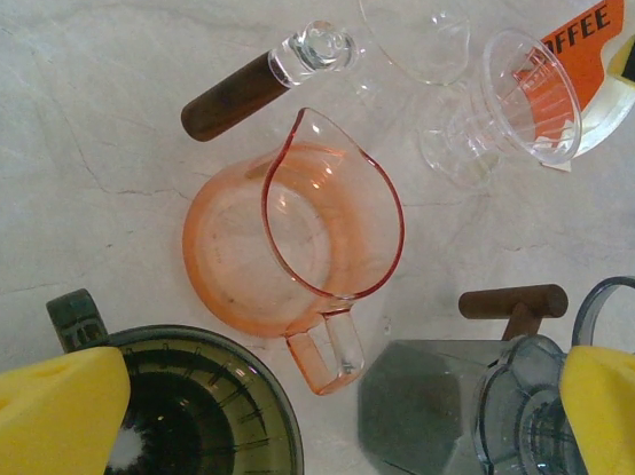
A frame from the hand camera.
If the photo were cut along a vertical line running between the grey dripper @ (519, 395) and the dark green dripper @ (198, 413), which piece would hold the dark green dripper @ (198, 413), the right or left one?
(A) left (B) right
(A) left
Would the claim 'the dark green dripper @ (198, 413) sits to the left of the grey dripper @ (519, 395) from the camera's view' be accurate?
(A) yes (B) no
(A) yes
